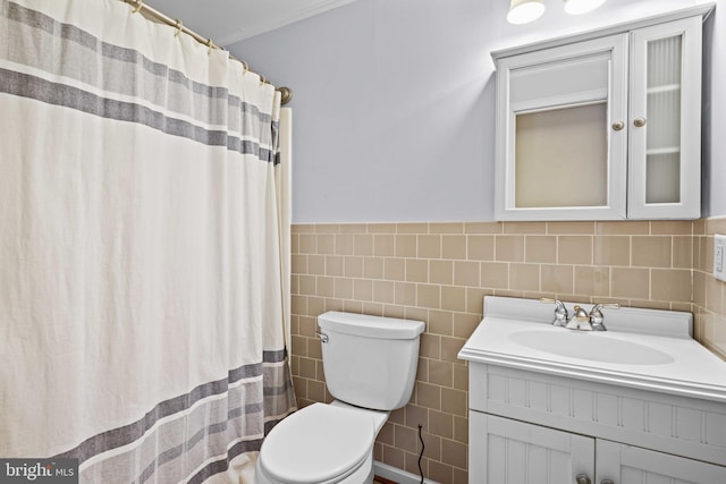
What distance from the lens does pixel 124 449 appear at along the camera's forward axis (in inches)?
44.9

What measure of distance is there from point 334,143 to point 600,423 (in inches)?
60.5

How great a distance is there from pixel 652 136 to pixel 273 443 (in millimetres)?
1665

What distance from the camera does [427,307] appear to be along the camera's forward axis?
1.59 meters

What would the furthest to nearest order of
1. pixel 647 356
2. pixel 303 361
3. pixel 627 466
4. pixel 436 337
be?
pixel 303 361, pixel 436 337, pixel 647 356, pixel 627 466

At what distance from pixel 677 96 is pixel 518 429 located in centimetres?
119

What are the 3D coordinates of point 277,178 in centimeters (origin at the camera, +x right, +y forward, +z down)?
(-46, 187, -34)

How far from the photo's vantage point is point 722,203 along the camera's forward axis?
3.32 feet

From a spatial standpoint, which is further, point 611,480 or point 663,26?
point 663,26

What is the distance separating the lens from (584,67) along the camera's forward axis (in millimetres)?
1264

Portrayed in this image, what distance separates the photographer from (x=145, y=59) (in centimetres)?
124

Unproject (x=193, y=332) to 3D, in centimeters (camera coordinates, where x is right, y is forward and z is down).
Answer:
(-67, 138, 36)

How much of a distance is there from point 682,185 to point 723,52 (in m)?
0.39

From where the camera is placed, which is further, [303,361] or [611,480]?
[303,361]

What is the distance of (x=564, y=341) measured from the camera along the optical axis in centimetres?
125

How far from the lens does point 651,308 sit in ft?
4.03

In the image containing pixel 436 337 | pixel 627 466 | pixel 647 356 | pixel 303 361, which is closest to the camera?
pixel 627 466

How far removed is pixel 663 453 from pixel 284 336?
1.54 meters

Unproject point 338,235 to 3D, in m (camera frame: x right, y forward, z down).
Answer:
(-0.13, 1.81, -0.04)

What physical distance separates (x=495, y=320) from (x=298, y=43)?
5.65 feet

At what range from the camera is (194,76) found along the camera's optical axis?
1420mm

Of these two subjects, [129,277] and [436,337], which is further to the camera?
[436,337]

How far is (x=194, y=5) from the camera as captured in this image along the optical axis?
6.00ft
